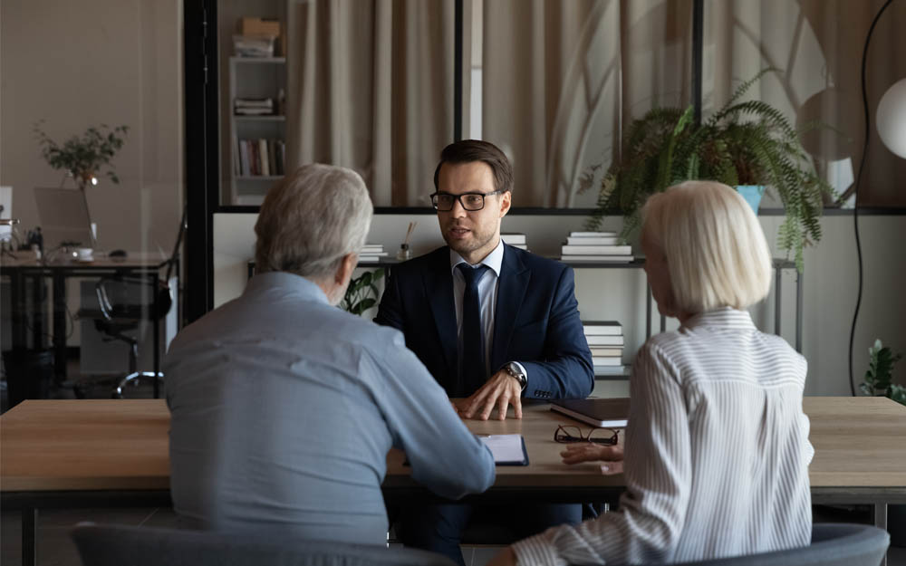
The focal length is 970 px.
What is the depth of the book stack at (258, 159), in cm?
480.1
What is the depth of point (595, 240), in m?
4.492
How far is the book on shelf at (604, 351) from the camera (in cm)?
446.9
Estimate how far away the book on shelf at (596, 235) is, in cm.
450.0
